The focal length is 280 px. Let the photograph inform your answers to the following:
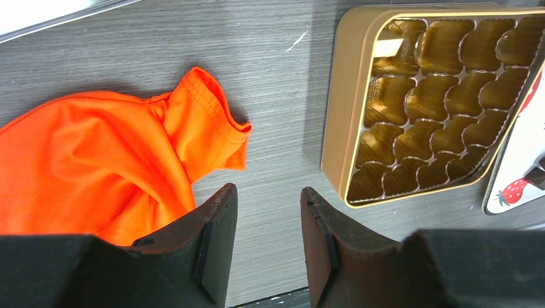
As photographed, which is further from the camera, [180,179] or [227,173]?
[227,173]

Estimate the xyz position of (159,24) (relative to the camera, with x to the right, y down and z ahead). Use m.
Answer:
(-0.083, -0.097, 0.202)

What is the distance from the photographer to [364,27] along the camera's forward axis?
7.91 inches

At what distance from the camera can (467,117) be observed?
27.3 centimetres

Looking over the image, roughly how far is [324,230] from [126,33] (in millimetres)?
202

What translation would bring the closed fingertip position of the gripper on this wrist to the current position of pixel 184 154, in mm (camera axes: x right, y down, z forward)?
(-76, -19, 99)

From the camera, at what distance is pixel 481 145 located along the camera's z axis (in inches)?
11.86

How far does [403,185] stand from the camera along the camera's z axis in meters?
0.296

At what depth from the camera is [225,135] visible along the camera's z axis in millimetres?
223

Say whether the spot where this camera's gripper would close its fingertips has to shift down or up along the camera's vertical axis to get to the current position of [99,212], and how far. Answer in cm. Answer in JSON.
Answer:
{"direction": "down", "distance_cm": 3.3}

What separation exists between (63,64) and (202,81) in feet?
0.324

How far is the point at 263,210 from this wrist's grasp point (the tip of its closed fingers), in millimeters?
188

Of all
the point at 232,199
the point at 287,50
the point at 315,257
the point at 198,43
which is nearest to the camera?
the point at 315,257

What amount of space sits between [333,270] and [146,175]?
200 millimetres

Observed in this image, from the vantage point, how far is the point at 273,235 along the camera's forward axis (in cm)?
36.0

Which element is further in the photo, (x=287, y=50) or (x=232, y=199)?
(x=287, y=50)

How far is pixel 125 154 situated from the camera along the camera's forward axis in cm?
21.9

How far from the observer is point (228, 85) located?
0.240 m

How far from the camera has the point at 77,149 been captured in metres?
0.219

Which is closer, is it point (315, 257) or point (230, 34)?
point (315, 257)

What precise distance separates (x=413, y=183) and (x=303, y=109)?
0.146 metres

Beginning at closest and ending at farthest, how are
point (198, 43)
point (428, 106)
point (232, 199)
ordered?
point (232, 199)
point (198, 43)
point (428, 106)

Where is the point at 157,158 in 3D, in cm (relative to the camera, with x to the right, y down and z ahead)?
(-9.9, 0.2, 23.9)

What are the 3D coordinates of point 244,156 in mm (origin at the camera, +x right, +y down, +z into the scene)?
(-27, 1, 271)

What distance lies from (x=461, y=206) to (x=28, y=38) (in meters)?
0.561

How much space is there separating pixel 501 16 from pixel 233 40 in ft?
0.700

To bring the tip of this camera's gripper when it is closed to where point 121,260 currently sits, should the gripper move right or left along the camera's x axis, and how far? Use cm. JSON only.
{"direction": "left", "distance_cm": 2.0}
